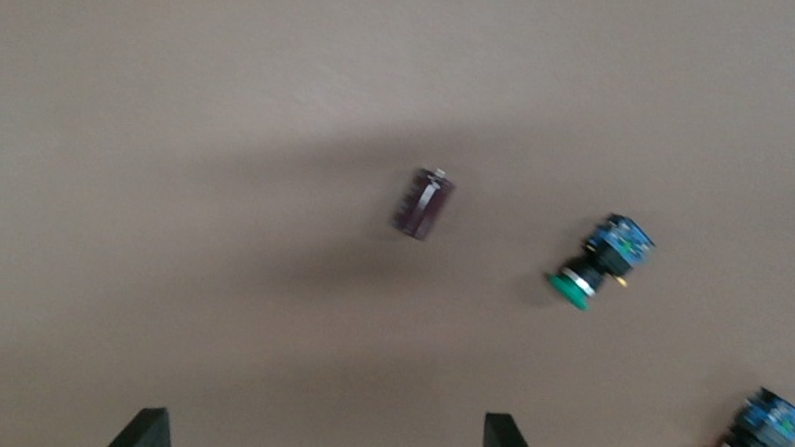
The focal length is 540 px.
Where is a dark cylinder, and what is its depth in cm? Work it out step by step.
Position in the image: (421, 203)
Opposite edges: (405, 235), (440, 170)
Size in the image = sqrt((440 - 405)**2 + (235 - 170)**2) = 74 px
Physical size ~ 5.7 cm
Distance = focal length * physical size / size in the image = 540 * 5.7 / 74 = 41.6 cm
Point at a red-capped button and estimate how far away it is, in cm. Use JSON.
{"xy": [752, 438], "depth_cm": 46.3}
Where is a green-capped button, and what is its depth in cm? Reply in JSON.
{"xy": [594, 269], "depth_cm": 42.7}
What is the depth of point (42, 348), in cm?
46.5
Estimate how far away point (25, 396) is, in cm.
47.5
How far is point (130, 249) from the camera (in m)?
0.45
